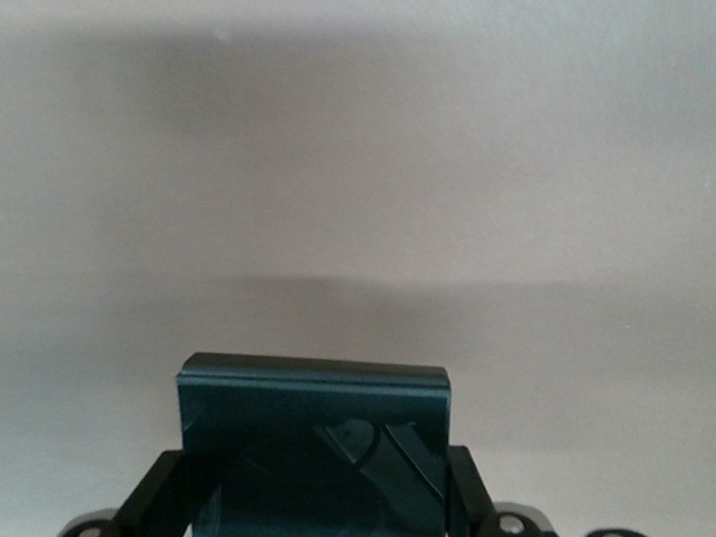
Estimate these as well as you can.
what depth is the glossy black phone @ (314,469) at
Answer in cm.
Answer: 13.4
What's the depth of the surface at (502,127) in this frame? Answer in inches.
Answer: 7.3
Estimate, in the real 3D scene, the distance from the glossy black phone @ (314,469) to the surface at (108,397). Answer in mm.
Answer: 154
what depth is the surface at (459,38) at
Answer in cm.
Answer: 17.4
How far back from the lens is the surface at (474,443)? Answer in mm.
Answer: 250
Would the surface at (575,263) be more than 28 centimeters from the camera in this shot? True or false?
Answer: False
